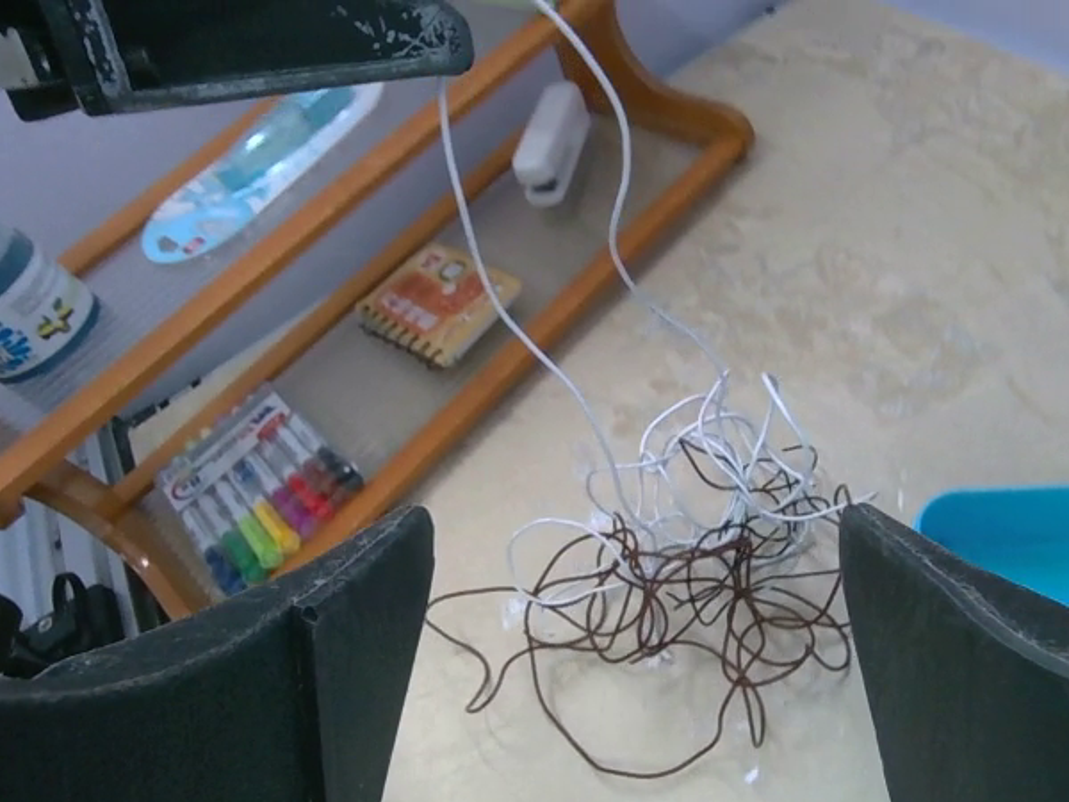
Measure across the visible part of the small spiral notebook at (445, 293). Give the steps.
True span ≈ 8.0 cm
Opposite edges: (395, 344), (474, 265)
Apparent span = √((474 - 395)² + (344 - 265)²) = 112 px
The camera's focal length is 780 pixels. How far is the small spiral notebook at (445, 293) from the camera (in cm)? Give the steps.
Distance from the camera = focal length · true span / apparent span = 780 · 8.0 / 112 = 55.7 cm
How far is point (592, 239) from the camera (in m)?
0.567
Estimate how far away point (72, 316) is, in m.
0.390
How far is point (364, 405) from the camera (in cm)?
52.1
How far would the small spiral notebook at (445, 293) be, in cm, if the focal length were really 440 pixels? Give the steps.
Distance from the camera = focal length · true span / apparent span = 440 · 8.0 / 112 = 31.4 cm
